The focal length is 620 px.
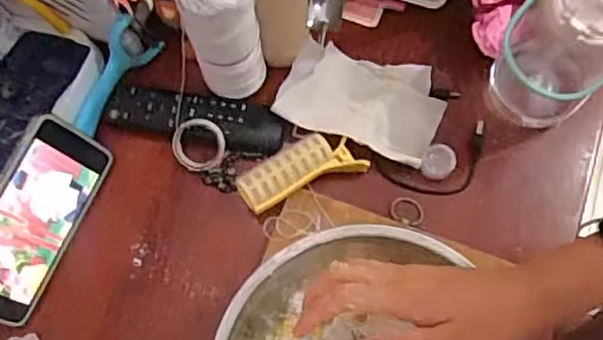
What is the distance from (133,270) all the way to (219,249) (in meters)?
0.076

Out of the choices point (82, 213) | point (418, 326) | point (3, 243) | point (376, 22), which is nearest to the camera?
point (418, 326)

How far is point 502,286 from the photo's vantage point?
1.214 ft

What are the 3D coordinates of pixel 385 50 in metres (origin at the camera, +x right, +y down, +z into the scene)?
(0.083, -0.118, 0.609)

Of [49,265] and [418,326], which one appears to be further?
[49,265]

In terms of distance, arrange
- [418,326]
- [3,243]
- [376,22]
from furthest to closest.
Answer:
[376,22], [3,243], [418,326]

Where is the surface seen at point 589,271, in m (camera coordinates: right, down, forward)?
(0.164, 0.058, 0.353)

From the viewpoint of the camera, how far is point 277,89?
22.92 inches

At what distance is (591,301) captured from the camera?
35.3cm

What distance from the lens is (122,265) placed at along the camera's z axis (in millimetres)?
538

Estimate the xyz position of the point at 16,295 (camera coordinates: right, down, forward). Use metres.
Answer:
(-0.234, 0.104, 0.510)

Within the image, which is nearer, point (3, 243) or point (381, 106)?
point (3, 243)

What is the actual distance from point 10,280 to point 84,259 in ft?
0.196

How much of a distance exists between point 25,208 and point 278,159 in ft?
0.694

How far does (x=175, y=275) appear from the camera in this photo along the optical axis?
540 mm

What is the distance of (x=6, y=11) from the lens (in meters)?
0.581

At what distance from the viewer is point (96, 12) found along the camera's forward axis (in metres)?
0.536

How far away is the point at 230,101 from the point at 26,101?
0.177 meters

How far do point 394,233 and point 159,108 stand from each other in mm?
247

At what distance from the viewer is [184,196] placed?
555mm

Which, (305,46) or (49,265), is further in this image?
(305,46)

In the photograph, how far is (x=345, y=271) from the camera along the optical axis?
394 mm

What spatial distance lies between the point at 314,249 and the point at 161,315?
0.538 feet
